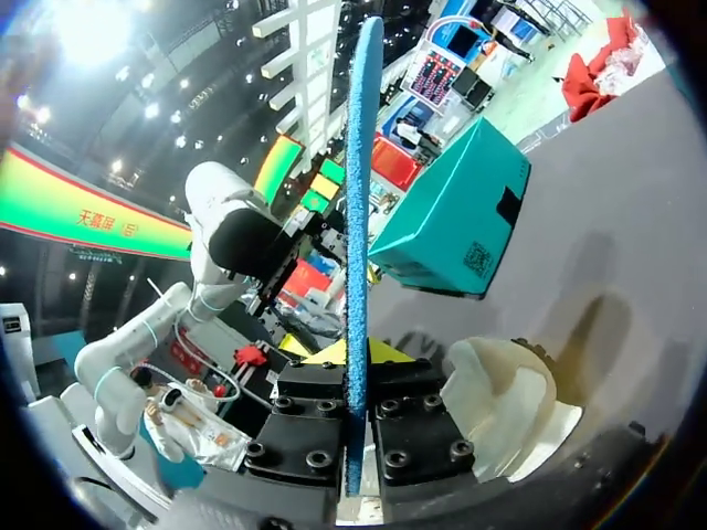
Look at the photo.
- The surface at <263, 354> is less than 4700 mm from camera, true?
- yes
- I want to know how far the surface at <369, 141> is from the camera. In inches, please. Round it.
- roughly 3 in
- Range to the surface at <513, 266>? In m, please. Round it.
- roughly 0.28 m
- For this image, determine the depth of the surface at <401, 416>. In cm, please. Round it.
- roughly 6 cm
